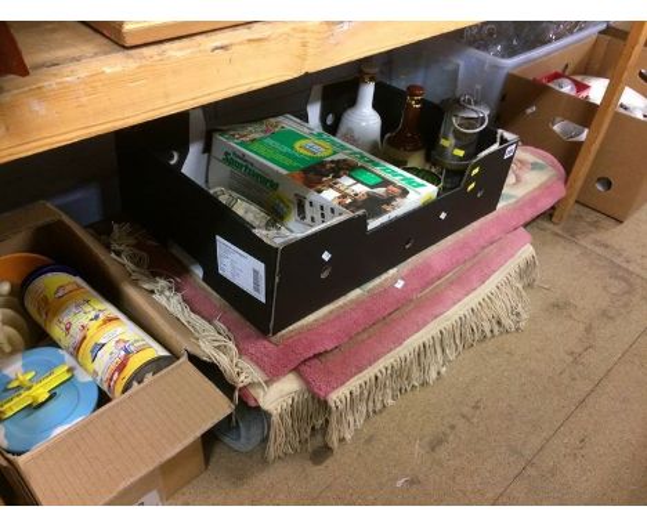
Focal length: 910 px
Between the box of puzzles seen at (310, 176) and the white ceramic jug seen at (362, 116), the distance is 25.6 cm.
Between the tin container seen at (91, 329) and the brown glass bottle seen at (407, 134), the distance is 68.7 cm.
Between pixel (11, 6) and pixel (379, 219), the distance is 67.3 cm.
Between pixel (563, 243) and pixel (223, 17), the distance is 112.7 cm.
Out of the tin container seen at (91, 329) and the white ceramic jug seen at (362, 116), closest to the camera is the tin container.
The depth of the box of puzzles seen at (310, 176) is 148.6 cm.
